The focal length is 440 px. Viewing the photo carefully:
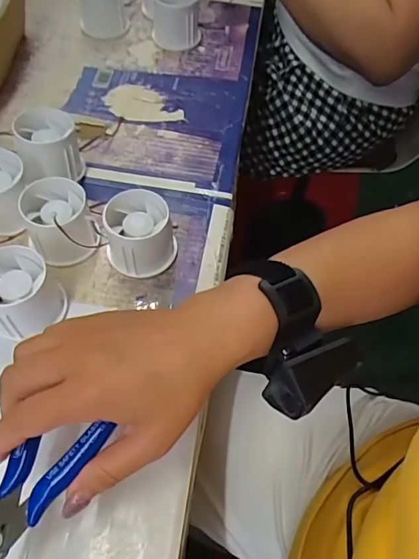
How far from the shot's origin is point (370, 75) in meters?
0.68

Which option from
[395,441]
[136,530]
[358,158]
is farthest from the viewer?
[358,158]

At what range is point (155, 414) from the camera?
0.24m

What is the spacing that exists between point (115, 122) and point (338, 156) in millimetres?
423

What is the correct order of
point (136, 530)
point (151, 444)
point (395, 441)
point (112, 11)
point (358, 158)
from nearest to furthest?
point (151, 444)
point (136, 530)
point (395, 441)
point (112, 11)
point (358, 158)

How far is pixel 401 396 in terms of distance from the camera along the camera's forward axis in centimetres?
49.7

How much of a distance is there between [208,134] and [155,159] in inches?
2.58

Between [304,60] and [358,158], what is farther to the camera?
[358,158]

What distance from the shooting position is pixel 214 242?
0.39 meters

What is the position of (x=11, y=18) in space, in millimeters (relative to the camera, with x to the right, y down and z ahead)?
(-203, -268, 463)

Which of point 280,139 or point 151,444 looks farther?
point 280,139

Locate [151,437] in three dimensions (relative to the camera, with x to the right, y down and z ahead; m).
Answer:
(-0.031, 0.085, 0.236)

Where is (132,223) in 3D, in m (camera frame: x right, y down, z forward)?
(-0.061, -0.044, 0.354)

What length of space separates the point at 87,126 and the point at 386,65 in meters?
0.46

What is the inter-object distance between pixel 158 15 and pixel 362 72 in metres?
0.33

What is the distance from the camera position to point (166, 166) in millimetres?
440

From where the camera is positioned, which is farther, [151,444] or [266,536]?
[266,536]

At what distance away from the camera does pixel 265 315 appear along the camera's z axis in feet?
0.86

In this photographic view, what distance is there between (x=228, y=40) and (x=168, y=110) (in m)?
0.15

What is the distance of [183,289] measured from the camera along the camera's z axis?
368 millimetres

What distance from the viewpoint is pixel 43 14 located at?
0.56m

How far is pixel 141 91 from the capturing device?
19.65 inches
